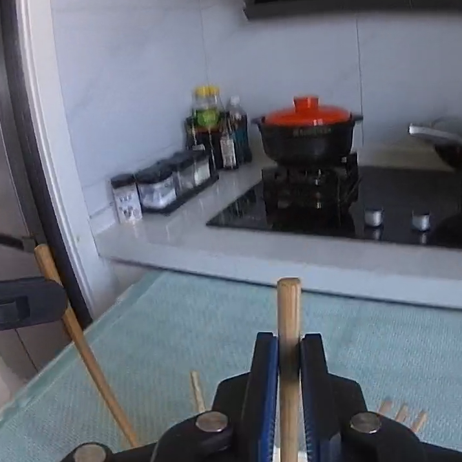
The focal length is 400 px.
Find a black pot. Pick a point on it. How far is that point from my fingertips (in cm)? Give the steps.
Where the fingertips would meet: at (289, 347), depth ≈ 12.9 cm
Black pot: at (326, 142), depth ≈ 80.6 cm
Ahead = object depth − fingertip depth = 80.6 − 12.9 = 67.7 cm
Right of the fingertips ≈ 8.3 cm
Down from the fingertips ≈ -23.5 cm
Total distance = √(ahead² + right² + down²) = √(67.7² + 8.3² + (-23.5)²) = 72.1 cm
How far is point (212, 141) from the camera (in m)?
1.084
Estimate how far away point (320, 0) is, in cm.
86.2
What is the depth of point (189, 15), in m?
1.011
